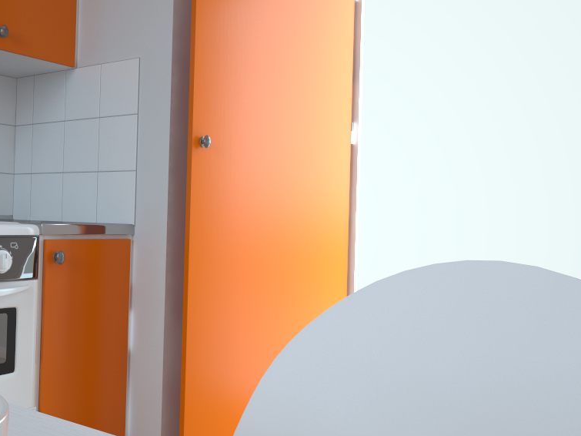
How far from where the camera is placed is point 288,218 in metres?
2.45

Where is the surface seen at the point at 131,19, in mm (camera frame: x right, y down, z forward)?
(-529, -661, 2242)

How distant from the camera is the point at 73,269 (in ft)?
6.59

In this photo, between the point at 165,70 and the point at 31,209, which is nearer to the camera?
the point at 165,70

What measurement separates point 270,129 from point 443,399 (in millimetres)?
1962

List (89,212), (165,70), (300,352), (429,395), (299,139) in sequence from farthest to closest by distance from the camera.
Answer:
(299,139)
(89,212)
(165,70)
(300,352)
(429,395)

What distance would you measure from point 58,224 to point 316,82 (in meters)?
1.12

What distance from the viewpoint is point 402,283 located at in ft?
1.68

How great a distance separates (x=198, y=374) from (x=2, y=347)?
595 mm

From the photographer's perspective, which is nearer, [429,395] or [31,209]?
[429,395]

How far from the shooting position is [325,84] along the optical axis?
8.57 feet

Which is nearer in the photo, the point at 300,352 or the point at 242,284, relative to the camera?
the point at 300,352

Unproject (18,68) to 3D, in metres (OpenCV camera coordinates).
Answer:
(-0.98, -0.54, 2.40)

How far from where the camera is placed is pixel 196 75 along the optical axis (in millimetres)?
2078

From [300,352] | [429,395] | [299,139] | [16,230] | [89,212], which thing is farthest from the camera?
[299,139]

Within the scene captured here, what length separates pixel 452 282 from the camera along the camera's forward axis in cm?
48

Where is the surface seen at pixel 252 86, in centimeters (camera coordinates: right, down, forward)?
(-13, -44, 228)

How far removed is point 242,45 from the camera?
2239mm

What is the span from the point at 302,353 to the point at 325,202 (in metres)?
2.08

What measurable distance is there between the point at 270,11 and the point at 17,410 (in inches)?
83.1

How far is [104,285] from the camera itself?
211 cm

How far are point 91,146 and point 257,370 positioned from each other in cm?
96

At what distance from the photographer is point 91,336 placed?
6.80 feet
